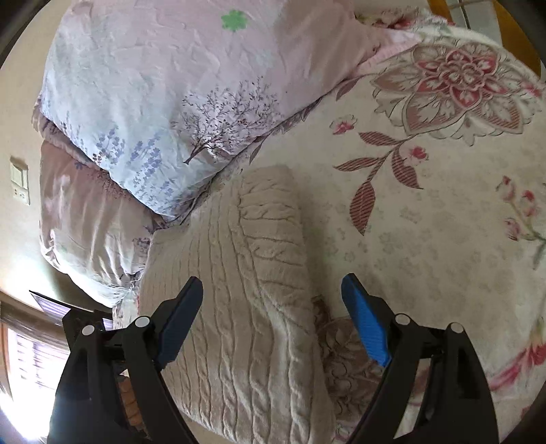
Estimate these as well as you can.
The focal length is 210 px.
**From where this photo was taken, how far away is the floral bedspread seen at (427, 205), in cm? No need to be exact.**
about 10 centimeters

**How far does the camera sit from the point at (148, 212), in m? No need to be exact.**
about 0.33 meters

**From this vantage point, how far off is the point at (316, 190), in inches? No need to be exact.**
about 7 inches

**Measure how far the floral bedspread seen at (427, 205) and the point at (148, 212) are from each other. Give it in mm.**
about 389 millimeters

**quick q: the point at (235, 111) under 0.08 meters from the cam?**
no

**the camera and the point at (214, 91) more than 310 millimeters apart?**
no

